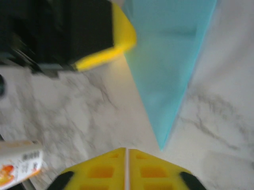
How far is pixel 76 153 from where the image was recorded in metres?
0.21

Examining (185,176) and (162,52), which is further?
(162,52)

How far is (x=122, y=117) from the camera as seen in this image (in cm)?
16.8

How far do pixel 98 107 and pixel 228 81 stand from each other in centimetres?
13.7

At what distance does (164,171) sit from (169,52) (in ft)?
0.34

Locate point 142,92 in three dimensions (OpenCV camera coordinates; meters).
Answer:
(0.015, -0.004, 0.154)

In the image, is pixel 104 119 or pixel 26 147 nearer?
pixel 104 119

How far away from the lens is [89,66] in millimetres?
156

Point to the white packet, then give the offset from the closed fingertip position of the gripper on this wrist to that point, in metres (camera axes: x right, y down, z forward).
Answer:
[17, 164], offset (-0.163, 0.066, 0.138)

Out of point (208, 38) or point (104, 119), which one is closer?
point (208, 38)

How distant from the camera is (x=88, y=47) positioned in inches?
4.55

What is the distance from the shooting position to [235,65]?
0.11m

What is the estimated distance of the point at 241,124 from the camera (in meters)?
0.11

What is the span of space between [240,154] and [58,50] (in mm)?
148

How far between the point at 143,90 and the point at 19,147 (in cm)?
21.9

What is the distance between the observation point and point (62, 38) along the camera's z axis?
117 mm

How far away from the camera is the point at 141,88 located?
15.5cm

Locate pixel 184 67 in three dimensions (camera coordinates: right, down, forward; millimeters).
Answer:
(48, -24, 130)
